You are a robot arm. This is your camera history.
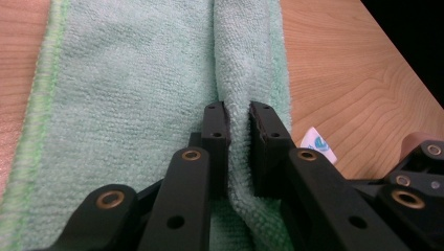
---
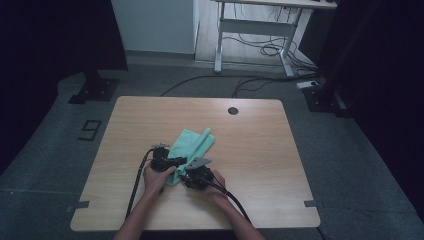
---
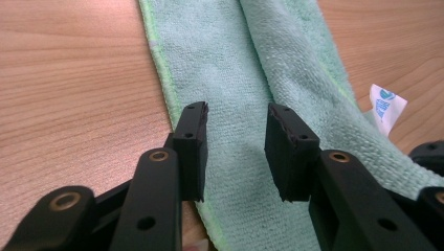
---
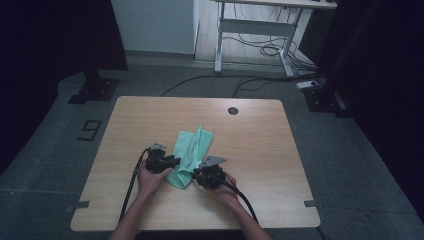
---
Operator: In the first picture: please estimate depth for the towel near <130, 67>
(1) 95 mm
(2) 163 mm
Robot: 1
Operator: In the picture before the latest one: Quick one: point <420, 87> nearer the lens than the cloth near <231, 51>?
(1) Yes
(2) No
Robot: 2
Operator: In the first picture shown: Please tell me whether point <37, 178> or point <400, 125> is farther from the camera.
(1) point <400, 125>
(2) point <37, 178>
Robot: 1
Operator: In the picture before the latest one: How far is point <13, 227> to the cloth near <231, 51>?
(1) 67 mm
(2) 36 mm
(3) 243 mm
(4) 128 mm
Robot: 4
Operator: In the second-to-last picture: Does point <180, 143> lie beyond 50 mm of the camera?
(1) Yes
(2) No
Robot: 1
